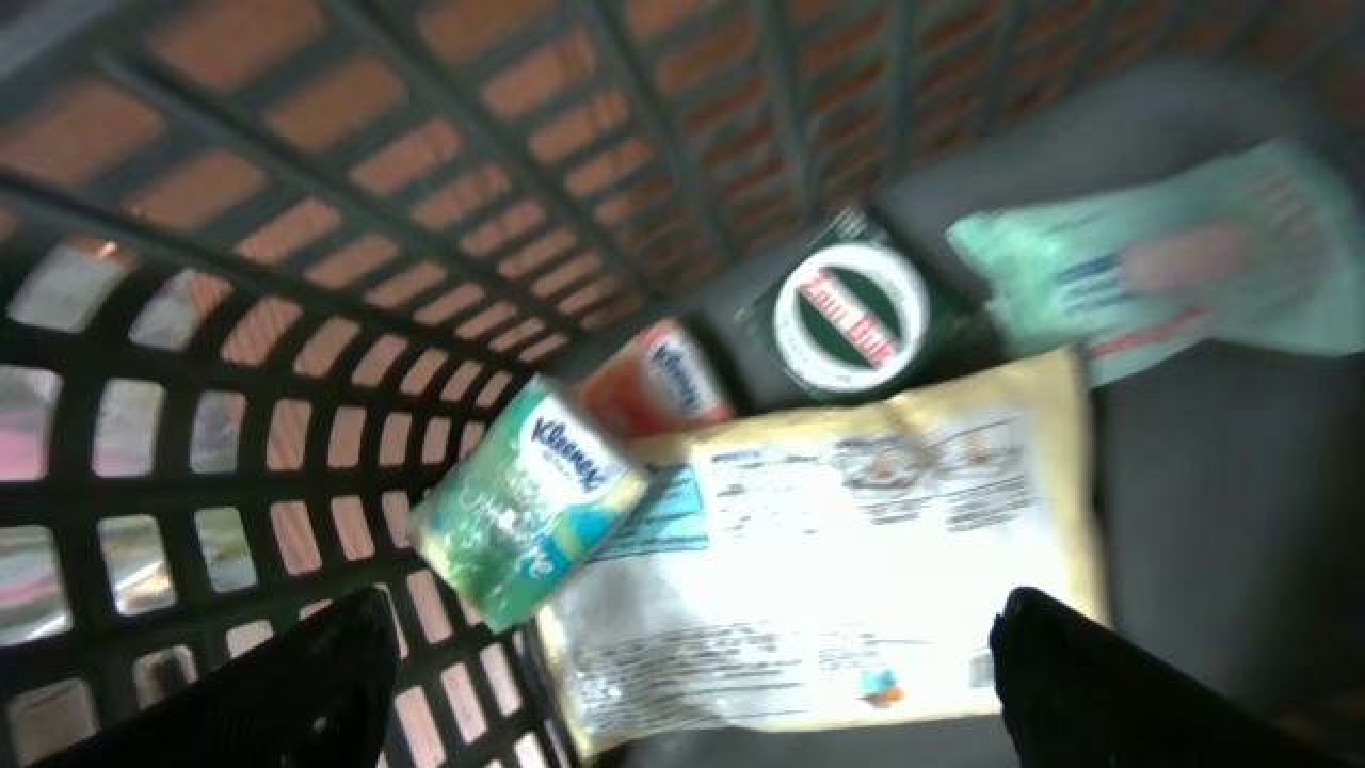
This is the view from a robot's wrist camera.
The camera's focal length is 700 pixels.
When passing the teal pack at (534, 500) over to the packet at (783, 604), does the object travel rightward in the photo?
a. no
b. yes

b

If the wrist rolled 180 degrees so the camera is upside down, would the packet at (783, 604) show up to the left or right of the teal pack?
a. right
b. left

b

